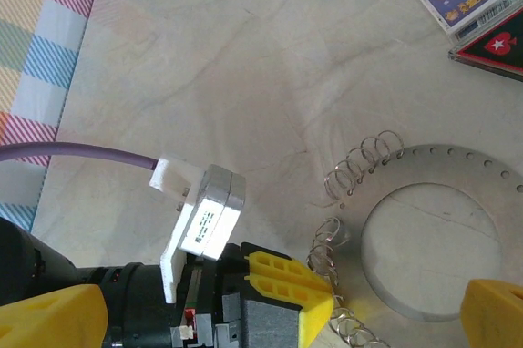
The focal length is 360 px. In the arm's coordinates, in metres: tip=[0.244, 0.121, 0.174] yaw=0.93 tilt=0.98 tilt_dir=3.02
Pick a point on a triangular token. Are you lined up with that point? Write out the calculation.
Triangular token: at (516, 47)
Going straight down, the gripper lands at: (445, 297)
Offset right in the image ≈ 0.068 m
Offset up in the image ≈ 0.142 m
Image right, in the arm's axes = (cos(yaw), sin(yaw)) = (cos(0.93), sin(0.93)) = (0.598, 0.802)
Image up, in the arm's axes = (-sin(yaw), cos(yaw)) = (-0.802, 0.598)
Move = offset right * image right + offset up * image up = 0.068 * (0.598, 0.802) + 0.142 * (-0.802, 0.598) = (-0.073, 0.139) m
New position = tip + move = (0.244, 0.121) + (-0.073, 0.139) = (0.171, 0.260) m
Distance to move = sqrt((-0.073)^2 + 0.139^2) = 0.157 m
Lined up (within 0.02 m)? 0.157 >= 0.02, so no
